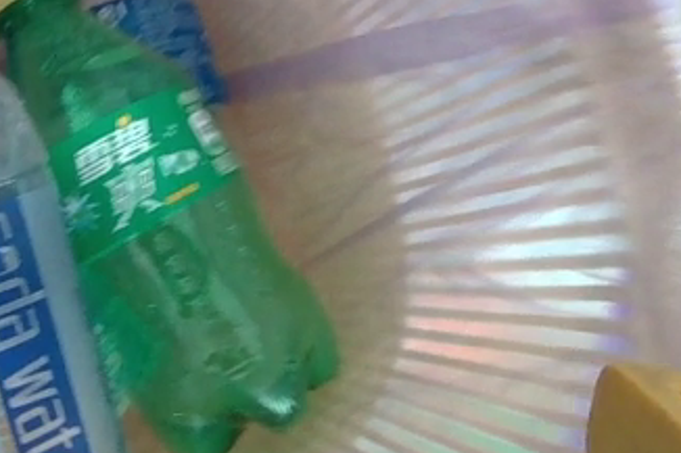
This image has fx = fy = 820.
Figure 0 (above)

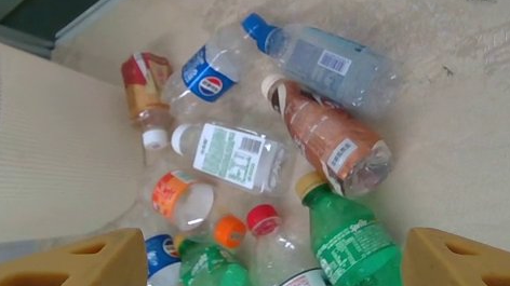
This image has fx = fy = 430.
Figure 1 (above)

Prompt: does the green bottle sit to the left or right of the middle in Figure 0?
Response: left

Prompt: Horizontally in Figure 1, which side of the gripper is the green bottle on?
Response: right

